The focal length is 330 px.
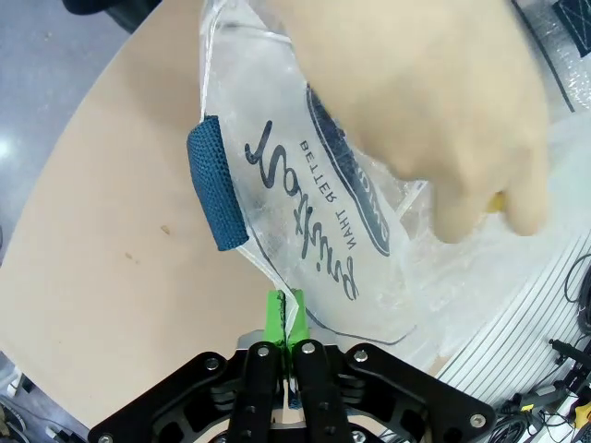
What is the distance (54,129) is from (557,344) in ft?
6.21

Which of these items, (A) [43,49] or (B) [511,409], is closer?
(B) [511,409]

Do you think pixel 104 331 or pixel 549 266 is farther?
pixel 549 266

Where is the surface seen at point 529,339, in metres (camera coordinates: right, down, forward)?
(0.529, 0.257, 0.591)

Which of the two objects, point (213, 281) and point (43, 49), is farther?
point (43, 49)

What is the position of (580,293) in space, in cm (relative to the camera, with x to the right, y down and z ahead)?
(70.0, 16.8, 58.9)

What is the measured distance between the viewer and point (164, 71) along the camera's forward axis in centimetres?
34.7

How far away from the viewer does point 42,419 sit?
4.434 ft

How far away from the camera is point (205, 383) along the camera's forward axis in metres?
0.09

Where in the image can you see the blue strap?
(214, 189)

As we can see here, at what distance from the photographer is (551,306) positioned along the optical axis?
1.922 ft

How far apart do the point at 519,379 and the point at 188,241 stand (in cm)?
77.7

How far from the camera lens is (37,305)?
1.212 ft

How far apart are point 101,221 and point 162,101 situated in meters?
0.16

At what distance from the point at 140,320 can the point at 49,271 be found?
0.497 ft

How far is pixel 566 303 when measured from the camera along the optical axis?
0.59 meters

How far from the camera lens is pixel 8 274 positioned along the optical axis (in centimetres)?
36.0

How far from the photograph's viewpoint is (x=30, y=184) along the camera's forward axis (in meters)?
1.18
